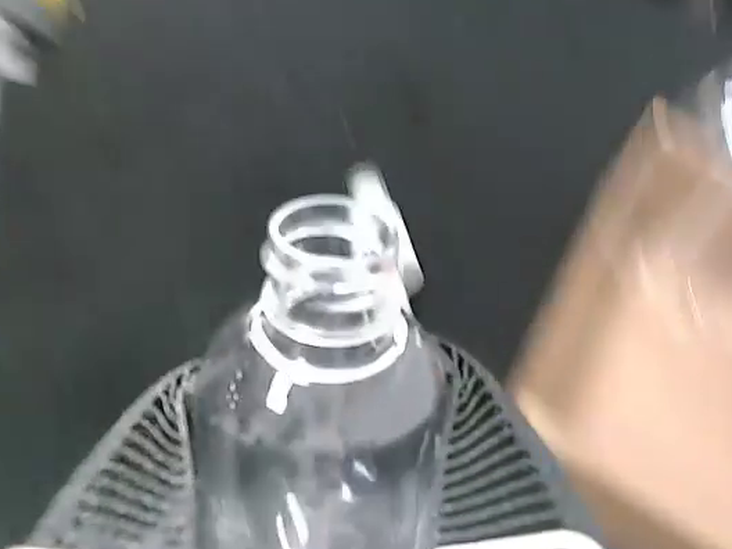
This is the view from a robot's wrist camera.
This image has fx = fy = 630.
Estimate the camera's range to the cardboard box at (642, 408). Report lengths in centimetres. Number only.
26.2

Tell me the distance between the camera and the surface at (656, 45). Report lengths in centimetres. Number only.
35.0

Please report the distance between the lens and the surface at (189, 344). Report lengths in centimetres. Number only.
25.4

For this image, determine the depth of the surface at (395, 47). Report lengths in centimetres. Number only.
33.9

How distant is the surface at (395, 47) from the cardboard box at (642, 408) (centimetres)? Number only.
21.6

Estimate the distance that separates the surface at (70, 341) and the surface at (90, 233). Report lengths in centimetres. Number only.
5.1

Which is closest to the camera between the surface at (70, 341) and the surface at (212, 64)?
surface at (70, 341)

